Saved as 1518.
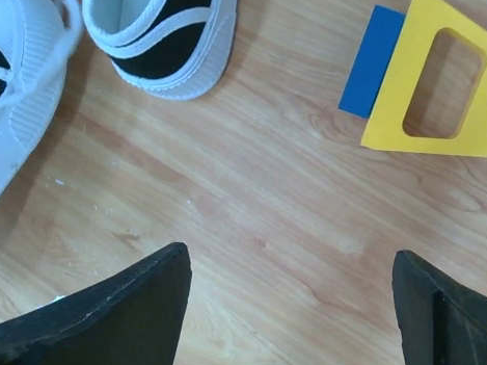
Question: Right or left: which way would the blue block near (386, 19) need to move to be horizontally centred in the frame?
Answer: Left.

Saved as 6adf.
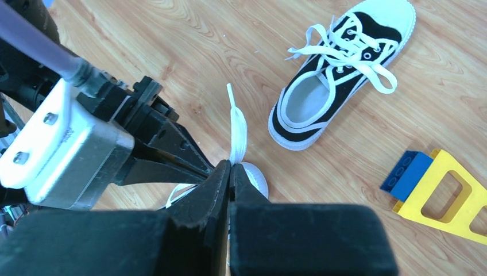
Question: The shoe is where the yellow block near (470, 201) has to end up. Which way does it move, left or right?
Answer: Left.

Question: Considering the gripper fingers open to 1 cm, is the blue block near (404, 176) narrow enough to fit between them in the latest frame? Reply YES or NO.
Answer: NO.

